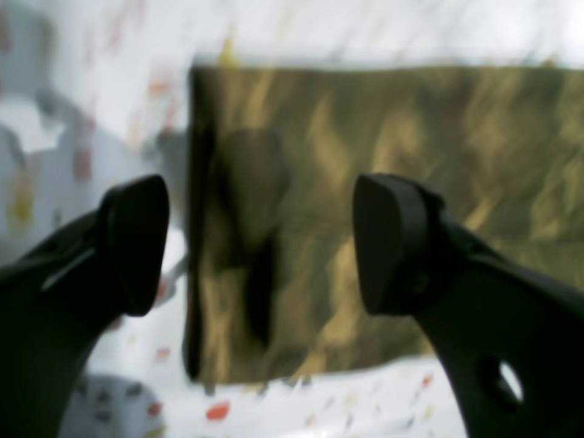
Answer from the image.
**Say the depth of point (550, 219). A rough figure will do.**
~22cm

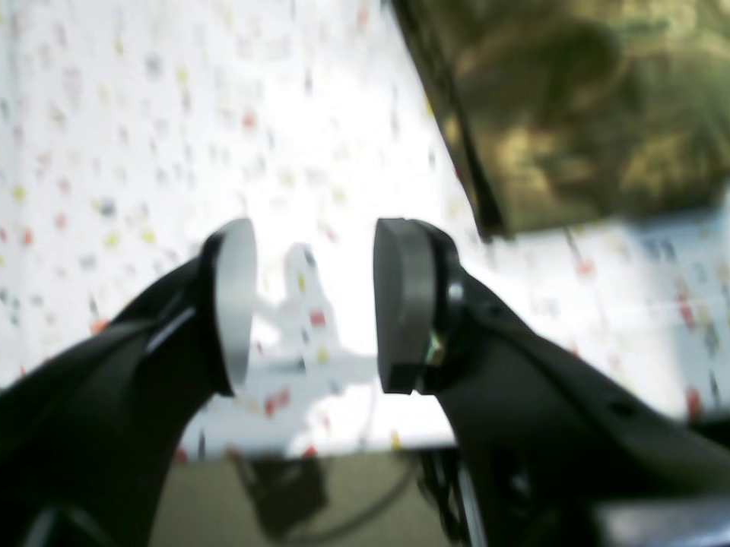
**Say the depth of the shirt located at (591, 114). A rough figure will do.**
~27cm

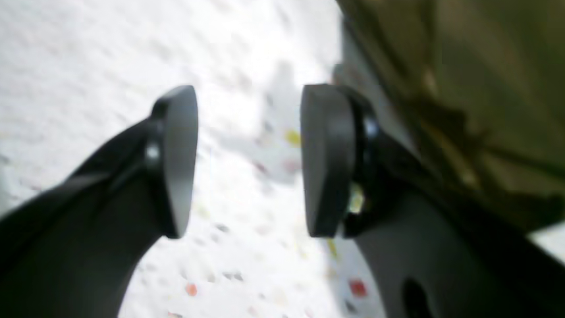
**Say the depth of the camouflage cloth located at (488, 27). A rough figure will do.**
~17cm

